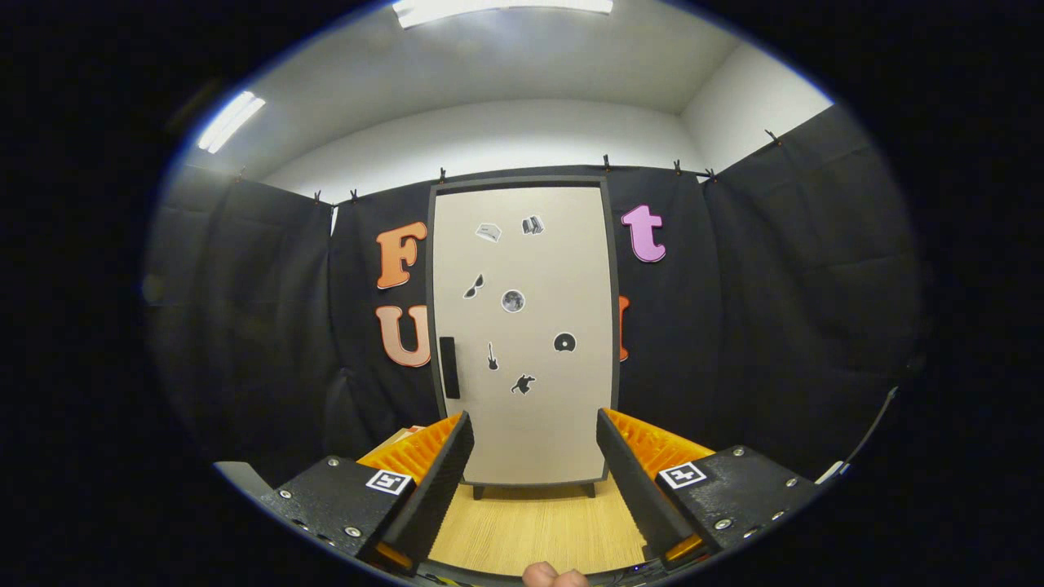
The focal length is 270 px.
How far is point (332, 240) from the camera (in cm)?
98.2
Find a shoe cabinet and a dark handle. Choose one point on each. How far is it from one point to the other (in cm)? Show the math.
Shoe cabinet: at (522, 334), depth: about 47.4 cm
Dark handle: at (450, 367), depth: about 46.9 cm
Difference in the image plane: about 15.2 cm
Depth difference = 47.4 - 46.9 = 0.5 cm
Straight-line distance = sqrt(difference in the image plane^2 + depth difference^2) = sqrt(15.2^2 + 0.5^2) = 15.2 cm
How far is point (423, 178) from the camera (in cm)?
111.2
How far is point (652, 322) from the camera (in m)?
1.007
